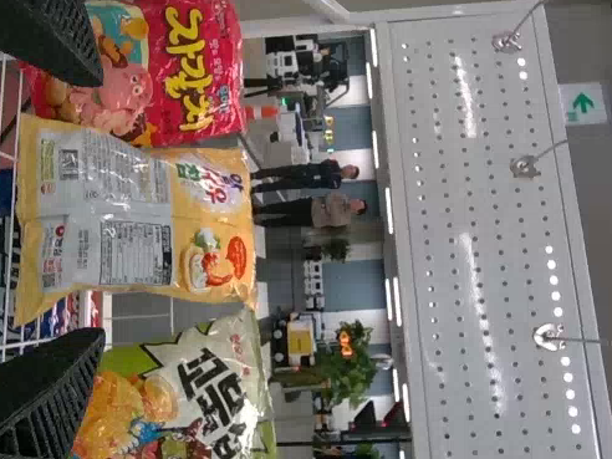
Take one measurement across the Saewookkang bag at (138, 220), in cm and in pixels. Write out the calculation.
Actual size ≈ 22.1 cm
Edges: (19, 219), (251, 222)
Size in the image = √((251 − 19)² + (222 − 219)²) = 232 px
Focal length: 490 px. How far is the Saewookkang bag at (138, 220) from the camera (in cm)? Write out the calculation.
Distance = focal length × actual size ÷ size in the image = 490 × 22.1 ÷ 232 = 46.7 cm
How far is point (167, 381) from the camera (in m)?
0.457
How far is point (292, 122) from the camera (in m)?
8.182
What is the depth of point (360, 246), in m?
8.028
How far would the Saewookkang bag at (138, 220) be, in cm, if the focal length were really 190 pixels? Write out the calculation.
Distance = focal length × actual size ÷ size in the image = 190 × 22.1 ÷ 232 = 18.1 cm
